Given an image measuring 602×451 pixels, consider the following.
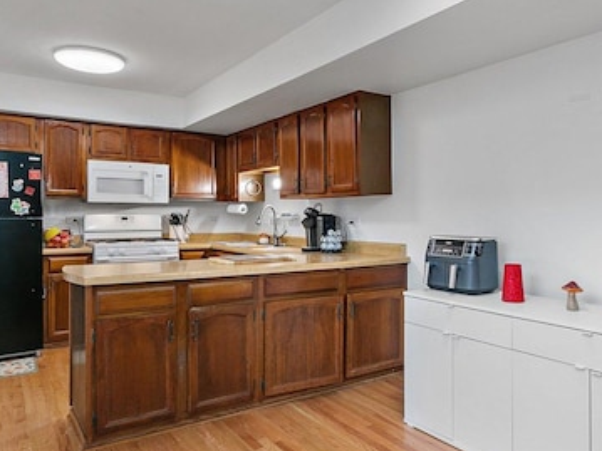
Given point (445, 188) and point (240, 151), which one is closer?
point (445, 188)

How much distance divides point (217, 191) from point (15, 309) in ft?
7.35

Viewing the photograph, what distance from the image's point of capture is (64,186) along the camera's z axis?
16.0 feet

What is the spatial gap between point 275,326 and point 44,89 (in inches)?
127

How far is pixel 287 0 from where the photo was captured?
9.36 feet

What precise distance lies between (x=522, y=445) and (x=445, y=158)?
187cm

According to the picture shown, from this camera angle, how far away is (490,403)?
2.35m

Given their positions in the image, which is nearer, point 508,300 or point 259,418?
point 508,300

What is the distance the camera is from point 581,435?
77.7 inches

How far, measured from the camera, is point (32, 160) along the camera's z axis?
4351 millimetres

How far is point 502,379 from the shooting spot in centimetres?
229

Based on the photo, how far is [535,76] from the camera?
9.01 feet

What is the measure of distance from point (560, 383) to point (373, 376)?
1662 millimetres

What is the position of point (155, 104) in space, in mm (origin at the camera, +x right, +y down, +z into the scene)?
(-1475, -1242, 5177)

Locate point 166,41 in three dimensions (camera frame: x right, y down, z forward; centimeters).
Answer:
(-94, -131, 357)

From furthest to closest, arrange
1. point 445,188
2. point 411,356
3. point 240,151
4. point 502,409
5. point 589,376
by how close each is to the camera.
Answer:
point 240,151 > point 445,188 > point 411,356 > point 502,409 > point 589,376

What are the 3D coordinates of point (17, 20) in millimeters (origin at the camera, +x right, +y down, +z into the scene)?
(-1790, -1306, 3267)

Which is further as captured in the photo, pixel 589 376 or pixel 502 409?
pixel 502 409

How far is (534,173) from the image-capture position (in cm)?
279

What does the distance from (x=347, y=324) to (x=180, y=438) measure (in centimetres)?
127

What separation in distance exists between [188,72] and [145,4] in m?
1.40

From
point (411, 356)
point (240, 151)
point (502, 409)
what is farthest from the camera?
point (240, 151)

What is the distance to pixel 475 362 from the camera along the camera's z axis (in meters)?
2.43
